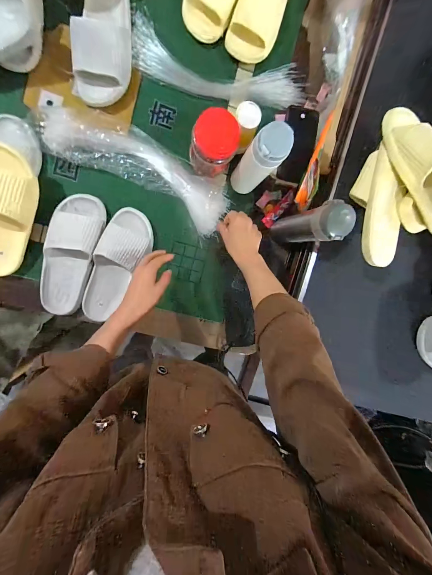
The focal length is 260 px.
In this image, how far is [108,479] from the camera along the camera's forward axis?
0.216 metres

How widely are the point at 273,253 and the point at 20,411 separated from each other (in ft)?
1.941

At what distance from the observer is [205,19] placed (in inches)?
22.91

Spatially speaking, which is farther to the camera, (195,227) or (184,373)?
(195,227)

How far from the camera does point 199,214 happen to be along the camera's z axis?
0.631m

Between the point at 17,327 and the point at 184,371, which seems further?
the point at 17,327

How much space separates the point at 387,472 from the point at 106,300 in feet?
1.892

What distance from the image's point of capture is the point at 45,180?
587mm

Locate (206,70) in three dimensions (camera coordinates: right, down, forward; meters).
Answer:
(-0.024, -0.524, 0.629)

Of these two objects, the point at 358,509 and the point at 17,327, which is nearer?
the point at 358,509

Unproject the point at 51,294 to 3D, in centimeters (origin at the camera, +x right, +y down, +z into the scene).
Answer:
(-36.3, 1.6, 57.5)

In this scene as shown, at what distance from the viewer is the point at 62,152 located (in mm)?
554

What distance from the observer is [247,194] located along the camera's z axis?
638 mm

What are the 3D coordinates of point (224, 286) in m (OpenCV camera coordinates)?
(0.021, -0.002, 0.668)

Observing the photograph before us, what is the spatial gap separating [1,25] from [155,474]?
79.5 centimetres

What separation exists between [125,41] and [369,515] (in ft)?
2.755

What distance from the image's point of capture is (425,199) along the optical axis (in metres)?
0.508

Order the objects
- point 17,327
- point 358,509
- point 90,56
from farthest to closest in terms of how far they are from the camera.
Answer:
point 17,327, point 90,56, point 358,509

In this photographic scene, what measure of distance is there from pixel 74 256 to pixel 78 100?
350 millimetres

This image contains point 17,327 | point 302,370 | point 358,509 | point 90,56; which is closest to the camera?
point 358,509

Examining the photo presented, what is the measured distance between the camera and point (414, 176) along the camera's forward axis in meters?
0.495

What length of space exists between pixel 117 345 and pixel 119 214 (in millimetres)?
318

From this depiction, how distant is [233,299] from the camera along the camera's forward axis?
66.7cm
